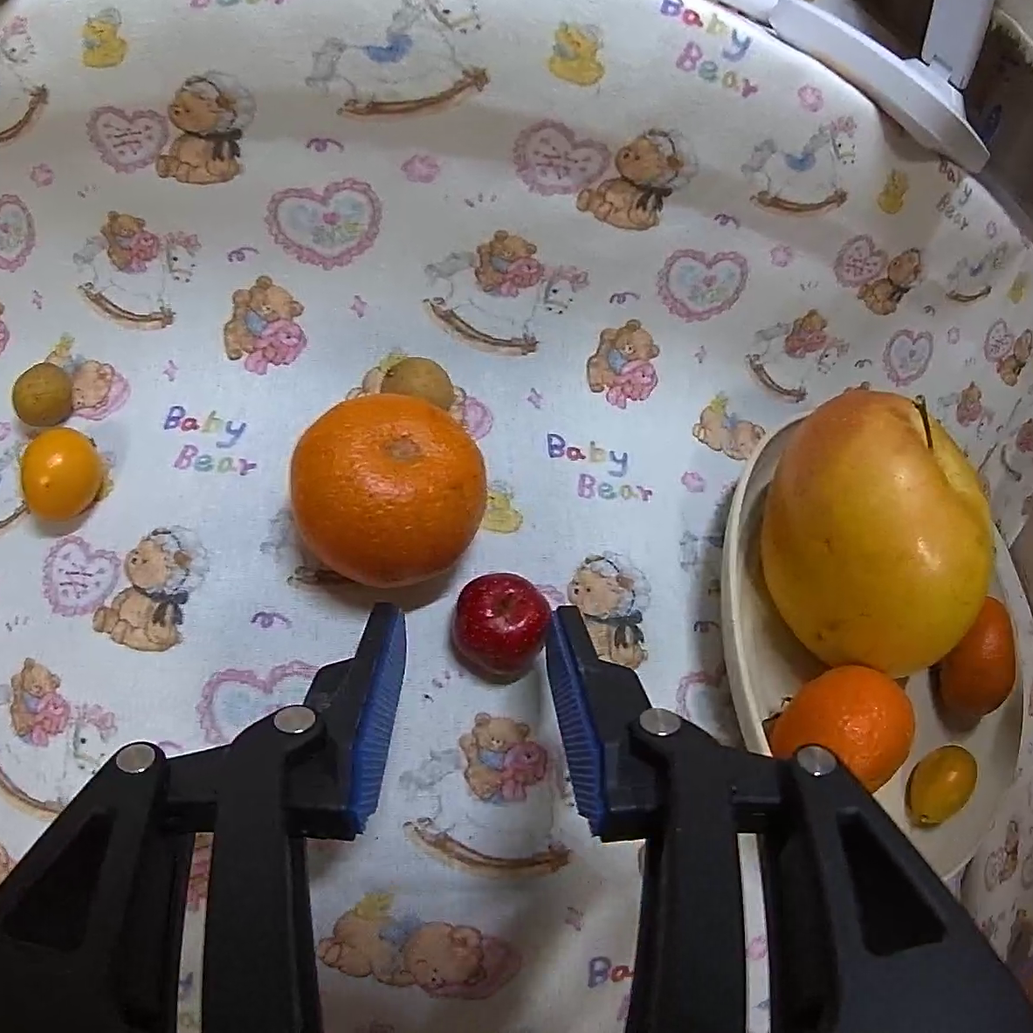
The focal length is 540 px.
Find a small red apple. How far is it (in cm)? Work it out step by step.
Location: (502, 623)
Opposite edges: (481, 676), (515, 574)
Size in the image = √((515 - 481)² + (676 - 574)²) = 108 px
Real size ≈ 2.8 cm
Distance = focal length · real size / size in the image = 540 · 2.8 / 108 = 14.0 cm
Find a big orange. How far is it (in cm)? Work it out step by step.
Location: (385, 486)
Opposite edges: (291, 501), (486, 478)
Size in the image = √((486 - 291)² + (501 - 478)²) = 196 px
Real size ≈ 4.8 cm
Distance = focal length · real size / size in the image = 540 · 4.8 / 196 = 13.2 cm
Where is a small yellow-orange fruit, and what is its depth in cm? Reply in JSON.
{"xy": [59, 471], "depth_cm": 12.2}
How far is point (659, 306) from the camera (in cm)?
17.8
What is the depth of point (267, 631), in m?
0.132
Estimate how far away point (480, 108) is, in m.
0.121
